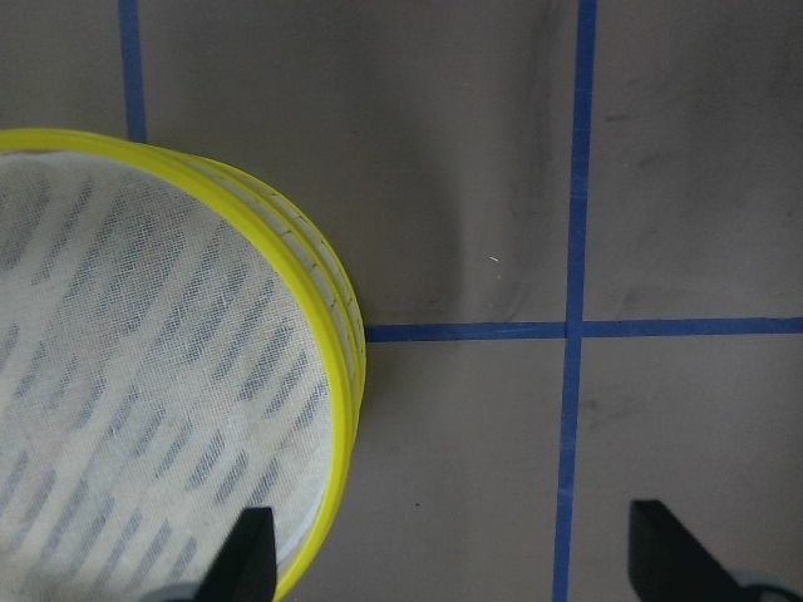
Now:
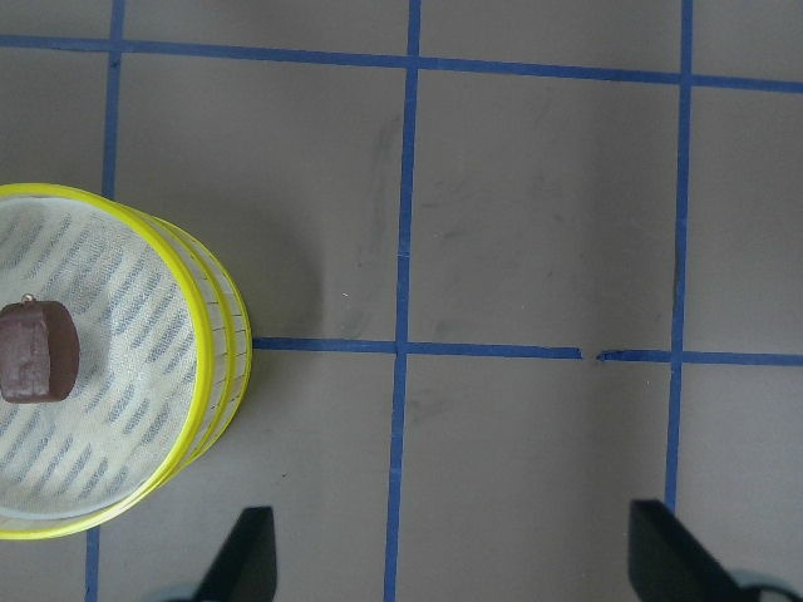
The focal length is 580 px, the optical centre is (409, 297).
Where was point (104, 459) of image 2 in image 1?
[191, 540]
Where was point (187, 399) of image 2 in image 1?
[307, 451]
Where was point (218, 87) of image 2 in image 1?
out of view
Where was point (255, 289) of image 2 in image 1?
[364, 258]
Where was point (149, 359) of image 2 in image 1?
[243, 397]
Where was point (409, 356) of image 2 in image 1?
[585, 341]
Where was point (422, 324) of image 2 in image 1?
[603, 295]
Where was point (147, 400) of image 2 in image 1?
[244, 456]
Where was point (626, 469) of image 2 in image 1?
out of view
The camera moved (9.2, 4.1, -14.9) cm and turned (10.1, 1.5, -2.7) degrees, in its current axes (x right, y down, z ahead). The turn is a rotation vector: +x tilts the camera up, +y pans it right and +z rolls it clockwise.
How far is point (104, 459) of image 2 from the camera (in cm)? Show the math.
Same point in image 1: (191, 540)
Lens distortion: small
With the camera's turn undone = (191, 540) rotated by (-10.1, -1.5, 2.7) degrees = (136, 662)
Shift in y = 662 - 459 = 203 px
Pixels from centre = 662 - 297 = 365 px
Depth = (focal length * move down - pixels from centre * move ahead) / shift = (580 * 4.1 - 365 * (-14.9)) / 203 = (2378 - (-5438.5)) / 203 = 7816.5 / 203 = 38.5 cm
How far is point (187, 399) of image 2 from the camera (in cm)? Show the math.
Same point in image 1: (307, 451)
Lens distortion: small
With the camera's turn undone = (307, 451) rotated by (-10.1, -1.5, 2.7) degrees = (274, 562)
Shift in y = 562 - 399 = 163 px
Pixels from centre = 562 - 297 = 265 px
Depth = (focal length * move down - pixels from centre * move ahead) / shift = (580 * 4.1 - 265 * (-14.9)) / 163 = (2378 - (-3948.5)) / 163 = 6326.5 / 163 = 38.8 cm
